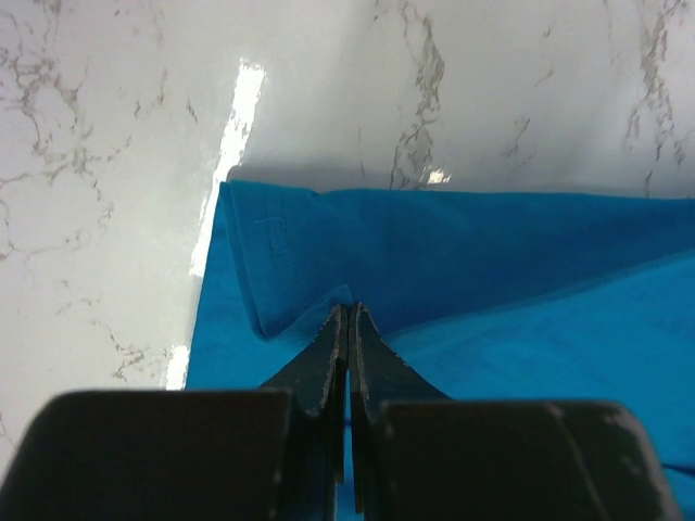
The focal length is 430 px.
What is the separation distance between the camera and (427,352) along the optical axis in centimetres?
23.3

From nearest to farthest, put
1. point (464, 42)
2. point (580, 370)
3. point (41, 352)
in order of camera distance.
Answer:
point (464, 42)
point (41, 352)
point (580, 370)

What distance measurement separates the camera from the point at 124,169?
0.180 meters

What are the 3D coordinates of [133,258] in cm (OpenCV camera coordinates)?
(-10.4, -0.2, 19.9)

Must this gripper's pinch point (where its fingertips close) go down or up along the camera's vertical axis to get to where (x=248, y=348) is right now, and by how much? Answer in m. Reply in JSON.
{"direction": "down", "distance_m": 0.027}

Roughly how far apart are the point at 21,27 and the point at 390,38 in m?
0.136

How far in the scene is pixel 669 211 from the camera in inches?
7.80

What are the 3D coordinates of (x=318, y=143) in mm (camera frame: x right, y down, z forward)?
(-15, -51, 181)

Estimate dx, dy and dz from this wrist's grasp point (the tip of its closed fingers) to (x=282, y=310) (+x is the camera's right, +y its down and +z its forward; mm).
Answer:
(-33, 6, 63)

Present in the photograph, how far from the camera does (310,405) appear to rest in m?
0.068

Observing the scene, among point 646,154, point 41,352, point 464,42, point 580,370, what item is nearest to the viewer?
point 464,42

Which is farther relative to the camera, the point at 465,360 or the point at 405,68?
the point at 465,360

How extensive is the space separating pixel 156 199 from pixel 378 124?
102 millimetres

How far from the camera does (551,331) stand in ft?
0.770

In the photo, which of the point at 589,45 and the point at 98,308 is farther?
the point at 98,308

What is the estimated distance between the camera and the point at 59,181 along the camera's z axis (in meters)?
0.180

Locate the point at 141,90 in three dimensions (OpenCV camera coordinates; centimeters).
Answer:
(-8.4, -6.8, 16.7)

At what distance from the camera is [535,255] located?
207 millimetres

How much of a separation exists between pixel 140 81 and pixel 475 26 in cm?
13.3

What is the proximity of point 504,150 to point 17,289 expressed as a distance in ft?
0.776

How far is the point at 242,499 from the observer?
0.098 ft

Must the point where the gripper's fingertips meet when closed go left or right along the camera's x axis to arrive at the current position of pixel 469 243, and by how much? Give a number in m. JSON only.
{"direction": "right", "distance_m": 0.057}

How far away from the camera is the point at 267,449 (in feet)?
0.113

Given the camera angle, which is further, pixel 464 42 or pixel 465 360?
pixel 465 360

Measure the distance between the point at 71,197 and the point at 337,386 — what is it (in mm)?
163

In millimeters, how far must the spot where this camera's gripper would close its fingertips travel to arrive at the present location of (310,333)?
69

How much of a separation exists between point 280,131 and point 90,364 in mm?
161
